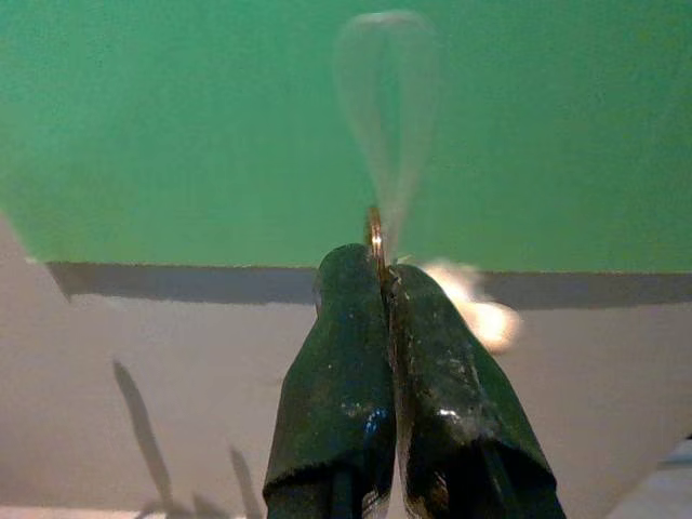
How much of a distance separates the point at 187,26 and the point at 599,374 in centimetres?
38.7

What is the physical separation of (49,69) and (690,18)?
0.312 metres

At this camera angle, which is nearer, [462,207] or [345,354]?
[345,354]

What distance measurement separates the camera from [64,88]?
237mm

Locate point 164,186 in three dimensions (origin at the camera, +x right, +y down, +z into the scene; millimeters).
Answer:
(-110, -42, 266)

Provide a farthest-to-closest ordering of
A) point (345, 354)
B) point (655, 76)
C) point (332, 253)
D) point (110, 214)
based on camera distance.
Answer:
1. point (110, 214)
2. point (655, 76)
3. point (332, 253)
4. point (345, 354)

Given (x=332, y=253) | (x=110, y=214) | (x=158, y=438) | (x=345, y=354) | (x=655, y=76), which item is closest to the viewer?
(x=345, y=354)

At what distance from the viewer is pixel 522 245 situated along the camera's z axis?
10.60 inches

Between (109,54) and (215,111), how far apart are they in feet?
0.191

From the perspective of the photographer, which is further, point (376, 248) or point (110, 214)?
point (110, 214)

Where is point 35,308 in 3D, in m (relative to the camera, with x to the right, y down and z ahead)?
(-0.258, 0.044, 0.364)

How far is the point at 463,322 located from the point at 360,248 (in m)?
0.033

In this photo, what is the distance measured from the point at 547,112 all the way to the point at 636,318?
0.188 m

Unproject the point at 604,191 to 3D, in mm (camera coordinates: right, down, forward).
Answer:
(146, -36, 244)

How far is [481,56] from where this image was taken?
206 millimetres

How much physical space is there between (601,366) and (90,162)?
40.2 cm

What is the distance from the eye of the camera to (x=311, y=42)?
20.9cm

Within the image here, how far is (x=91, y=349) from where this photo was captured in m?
0.395

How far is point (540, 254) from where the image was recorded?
0.273m

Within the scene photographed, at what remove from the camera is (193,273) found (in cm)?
32.1

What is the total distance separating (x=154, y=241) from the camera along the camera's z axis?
29.4 cm

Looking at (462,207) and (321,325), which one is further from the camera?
(462,207)

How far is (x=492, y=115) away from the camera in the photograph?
0.221 m
